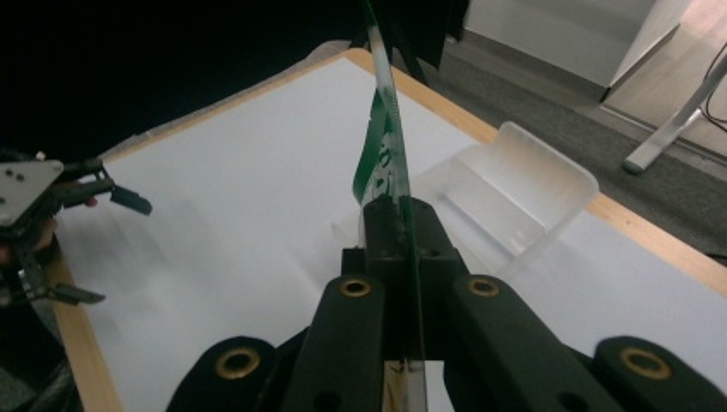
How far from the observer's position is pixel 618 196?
51.70 inches

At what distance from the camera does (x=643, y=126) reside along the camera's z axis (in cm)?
154.4

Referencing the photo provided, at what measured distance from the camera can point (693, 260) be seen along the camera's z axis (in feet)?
1.375

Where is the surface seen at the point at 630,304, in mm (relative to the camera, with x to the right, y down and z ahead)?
(271, 100, 375)

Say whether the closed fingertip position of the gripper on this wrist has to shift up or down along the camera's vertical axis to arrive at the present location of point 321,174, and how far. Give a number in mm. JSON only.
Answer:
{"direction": "up", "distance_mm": 48}

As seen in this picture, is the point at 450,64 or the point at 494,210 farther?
the point at 450,64

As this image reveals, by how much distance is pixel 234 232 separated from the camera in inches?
17.22

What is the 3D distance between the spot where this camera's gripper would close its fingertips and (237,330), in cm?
30.9

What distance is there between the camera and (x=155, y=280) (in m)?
0.400

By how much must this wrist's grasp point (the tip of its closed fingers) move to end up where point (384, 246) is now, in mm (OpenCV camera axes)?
(-4, 3, -24)

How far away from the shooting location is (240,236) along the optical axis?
43.4 cm

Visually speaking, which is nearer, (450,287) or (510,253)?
(450,287)

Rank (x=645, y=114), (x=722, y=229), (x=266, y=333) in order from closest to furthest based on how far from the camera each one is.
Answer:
(x=266, y=333) < (x=722, y=229) < (x=645, y=114)

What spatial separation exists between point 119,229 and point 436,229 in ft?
1.526

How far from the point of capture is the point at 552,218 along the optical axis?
42.0 centimetres

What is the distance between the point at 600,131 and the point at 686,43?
3.202 ft

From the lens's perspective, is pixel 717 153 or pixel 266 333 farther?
pixel 717 153

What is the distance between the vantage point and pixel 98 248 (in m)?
0.426

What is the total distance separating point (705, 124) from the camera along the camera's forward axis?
5.065 ft

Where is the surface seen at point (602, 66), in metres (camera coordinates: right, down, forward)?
(1.013, -0.589, 1.562)

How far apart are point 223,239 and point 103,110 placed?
91.4 centimetres

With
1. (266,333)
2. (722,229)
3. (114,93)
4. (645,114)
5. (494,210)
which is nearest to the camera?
(266,333)

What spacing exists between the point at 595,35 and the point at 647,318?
1.550 meters

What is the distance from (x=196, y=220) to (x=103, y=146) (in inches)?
36.18

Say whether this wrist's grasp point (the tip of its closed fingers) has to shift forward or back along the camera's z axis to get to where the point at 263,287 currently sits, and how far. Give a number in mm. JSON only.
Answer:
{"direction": "forward", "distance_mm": 282}

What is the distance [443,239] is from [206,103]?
54.45 inches

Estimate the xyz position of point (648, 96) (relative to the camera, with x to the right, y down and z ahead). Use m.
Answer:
(1.287, -0.488, 1.663)
